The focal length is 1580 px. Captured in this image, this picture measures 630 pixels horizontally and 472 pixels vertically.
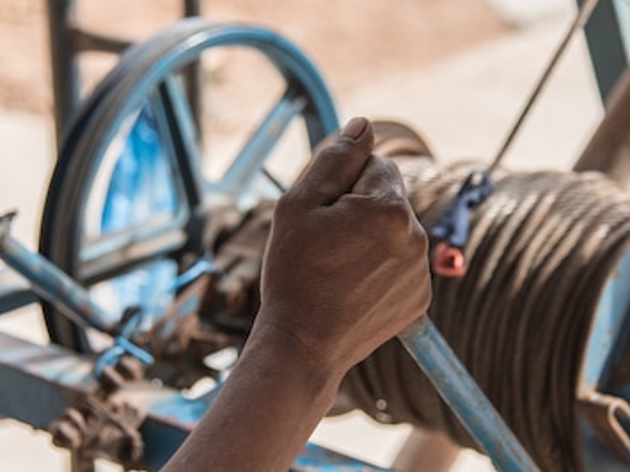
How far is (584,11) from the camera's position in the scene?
237 cm

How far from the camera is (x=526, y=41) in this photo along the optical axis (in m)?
8.79

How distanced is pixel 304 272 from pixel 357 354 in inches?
3.2

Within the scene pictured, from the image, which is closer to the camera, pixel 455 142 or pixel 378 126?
pixel 378 126

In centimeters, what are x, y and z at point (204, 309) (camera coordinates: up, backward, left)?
(-11, -237, 17)

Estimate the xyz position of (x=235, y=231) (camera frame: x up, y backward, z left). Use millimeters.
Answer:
(7, -2651, 134)

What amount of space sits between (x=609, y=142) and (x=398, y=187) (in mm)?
1180

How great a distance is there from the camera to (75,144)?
247cm

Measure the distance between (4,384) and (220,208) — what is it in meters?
0.63

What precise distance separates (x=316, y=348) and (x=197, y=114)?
250cm

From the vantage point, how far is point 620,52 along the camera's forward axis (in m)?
2.69

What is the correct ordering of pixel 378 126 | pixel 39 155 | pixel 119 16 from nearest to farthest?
pixel 378 126 < pixel 39 155 < pixel 119 16

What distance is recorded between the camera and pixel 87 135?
2.46 metres

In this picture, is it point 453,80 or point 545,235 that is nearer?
point 545,235

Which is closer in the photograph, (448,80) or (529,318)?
(529,318)

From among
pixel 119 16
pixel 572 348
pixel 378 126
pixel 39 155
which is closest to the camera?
pixel 572 348

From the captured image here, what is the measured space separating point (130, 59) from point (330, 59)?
6.34 meters

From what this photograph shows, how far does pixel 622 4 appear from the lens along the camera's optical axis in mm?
2688

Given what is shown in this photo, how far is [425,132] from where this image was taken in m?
7.61

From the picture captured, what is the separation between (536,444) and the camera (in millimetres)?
2050

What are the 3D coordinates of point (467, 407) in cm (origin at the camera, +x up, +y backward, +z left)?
(-18, -164, -16)

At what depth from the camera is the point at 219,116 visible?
811cm

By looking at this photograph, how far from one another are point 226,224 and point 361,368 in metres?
0.55
